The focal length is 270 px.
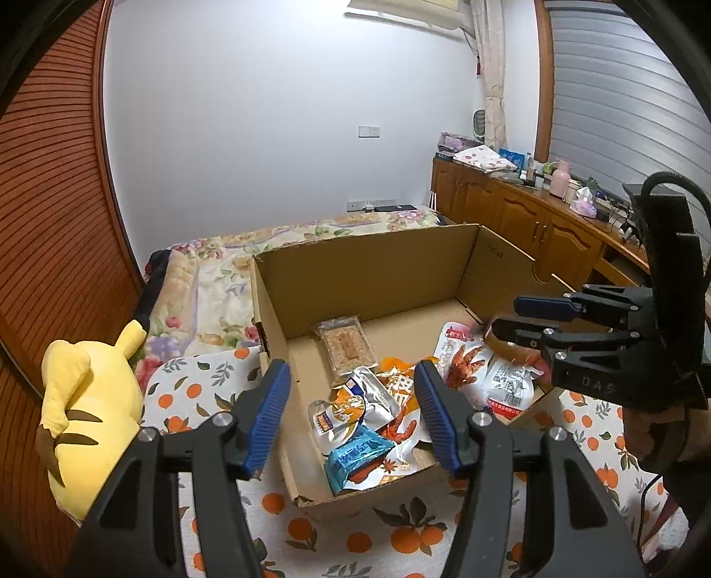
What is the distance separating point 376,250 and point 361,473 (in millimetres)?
236

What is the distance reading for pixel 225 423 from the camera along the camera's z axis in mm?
69

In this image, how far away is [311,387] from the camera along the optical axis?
0.28 m

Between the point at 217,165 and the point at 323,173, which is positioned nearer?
the point at 217,165

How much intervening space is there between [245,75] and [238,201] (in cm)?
93.8

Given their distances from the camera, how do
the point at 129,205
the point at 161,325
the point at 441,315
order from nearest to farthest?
the point at 441,315, the point at 161,325, the point at 129,205

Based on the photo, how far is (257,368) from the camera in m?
0.30

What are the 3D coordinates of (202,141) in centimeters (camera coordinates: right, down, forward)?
(-101.9, -103.8, 142.9)

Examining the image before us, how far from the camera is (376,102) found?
165.3 centimetres

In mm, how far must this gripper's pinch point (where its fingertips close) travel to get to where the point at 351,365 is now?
161

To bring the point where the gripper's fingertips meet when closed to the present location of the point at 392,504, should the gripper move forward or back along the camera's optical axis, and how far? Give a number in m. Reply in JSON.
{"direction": "forward", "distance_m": 0.050}

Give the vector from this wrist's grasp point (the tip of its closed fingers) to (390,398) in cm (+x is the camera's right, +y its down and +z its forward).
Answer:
(3.5, 6.2, 11.0)

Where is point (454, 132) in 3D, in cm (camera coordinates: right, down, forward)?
(88.5, -140.6, 194.7)

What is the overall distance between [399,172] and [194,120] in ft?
5.34

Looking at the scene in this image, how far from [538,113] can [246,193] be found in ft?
7.25

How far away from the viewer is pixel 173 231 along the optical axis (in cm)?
170.9

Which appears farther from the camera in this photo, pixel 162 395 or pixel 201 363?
pixel 201 363

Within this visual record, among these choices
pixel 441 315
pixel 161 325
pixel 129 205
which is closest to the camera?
pixel 441 315

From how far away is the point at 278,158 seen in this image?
1705mm

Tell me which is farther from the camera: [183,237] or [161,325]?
[183,237]

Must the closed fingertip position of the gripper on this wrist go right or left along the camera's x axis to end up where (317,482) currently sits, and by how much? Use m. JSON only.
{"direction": "left", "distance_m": 0.023}

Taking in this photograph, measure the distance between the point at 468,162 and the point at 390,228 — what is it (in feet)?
3.00

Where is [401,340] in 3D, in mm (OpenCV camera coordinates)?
(62, 58, 343)

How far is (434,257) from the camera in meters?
0.35

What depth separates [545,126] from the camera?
126.8cm

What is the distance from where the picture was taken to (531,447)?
61 millimetres

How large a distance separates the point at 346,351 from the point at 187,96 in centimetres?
196.2
